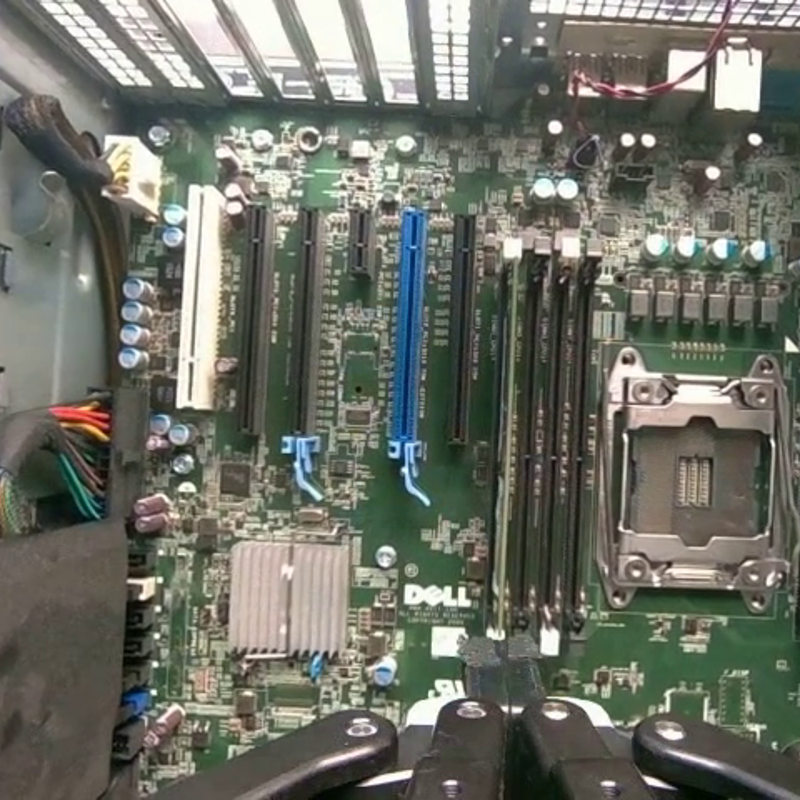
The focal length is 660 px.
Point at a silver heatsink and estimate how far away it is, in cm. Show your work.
Location: (289, 594)
Endpoints: (231, 595), (349, 599)
Span in the image = sqrt((349 - 231)^2 + (599 - 595)^2) = 118 px
Physical span ≈ 4.5 cm
Distance from the camera = focal length * physical span / span in the image = 660 * 4.5 / 118 = 25.2 cm
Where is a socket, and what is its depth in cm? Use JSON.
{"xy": [694, 475], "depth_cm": 26.3}
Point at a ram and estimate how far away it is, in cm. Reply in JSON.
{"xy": [507, 452], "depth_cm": 25.8}
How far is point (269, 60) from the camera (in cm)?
23.5
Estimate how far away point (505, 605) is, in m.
0.259
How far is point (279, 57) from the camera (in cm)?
23.2
